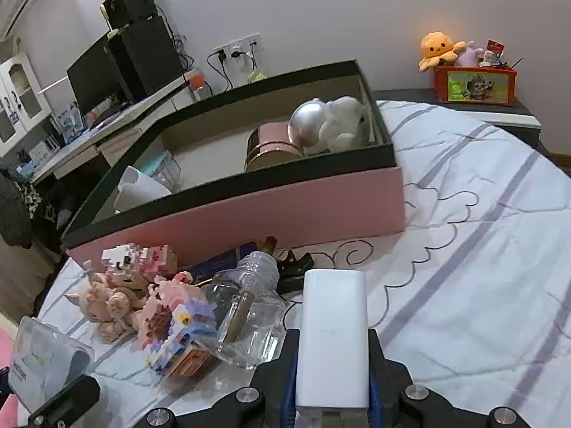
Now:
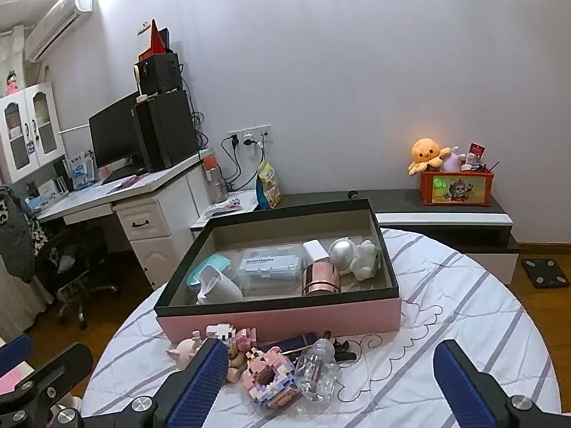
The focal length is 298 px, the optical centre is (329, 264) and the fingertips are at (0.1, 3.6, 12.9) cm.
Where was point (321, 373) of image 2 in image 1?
[249, 317]
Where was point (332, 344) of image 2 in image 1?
[278, 260]
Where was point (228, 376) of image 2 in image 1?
[135, 324]
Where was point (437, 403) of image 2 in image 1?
[478, 383]
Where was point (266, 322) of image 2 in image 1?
[183, 232]
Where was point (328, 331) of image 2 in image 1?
[272, 238]
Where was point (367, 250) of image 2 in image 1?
[345, 108]
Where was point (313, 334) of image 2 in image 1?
[252, 246]
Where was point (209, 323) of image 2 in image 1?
[109, 246]
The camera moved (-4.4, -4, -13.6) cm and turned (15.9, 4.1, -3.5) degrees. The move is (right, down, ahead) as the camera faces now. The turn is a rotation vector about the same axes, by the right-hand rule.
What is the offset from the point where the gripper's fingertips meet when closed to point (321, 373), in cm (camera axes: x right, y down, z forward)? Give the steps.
In image 1: (249, 317)
Lens distortion: small
With the camera's turn undone = (249, 317) rotated by (-15.9, -4.1, 3.5) degrees = (211, 405)
Parallax in x = 211 − 321 = -110 px
Pixels from centre = 211 − 329 = -118 px
Depth = (focal length × move right − pixels from centre × move ahead) / parallax = (298 × (-4.4) − (-118) × (-13.6)) / (-110) = (-1311.2 − 1604.8) / (-110) = -2916 / (-110) = 26.5 cm
Right of the camera ≈ -0.7 cm
Down from the camera ≈ 10.1 cm
Offset = (right, down, depth) − fingertips = (-0.7, 10.1, 26.5) − (0.1, 3.6, 12.9) = (-0.8, 6.5, 13.6) cm
Between the fingers? no
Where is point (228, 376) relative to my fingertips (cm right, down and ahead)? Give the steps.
In image 1: (135, 324)
Lens distortion: too large to triangulate
Depth ≈ 27.6 cm
Right of the camera ≈ -10.2 cm
Down from the camera ≈ 11.4 cm
Offset = (right, down, depth) − fingertips = (-10.2, 11.4, 27.6) − (0.1, 3.6, 12.9) = (-10.3, 7.8, 14.7) cm
Between the fingers? no
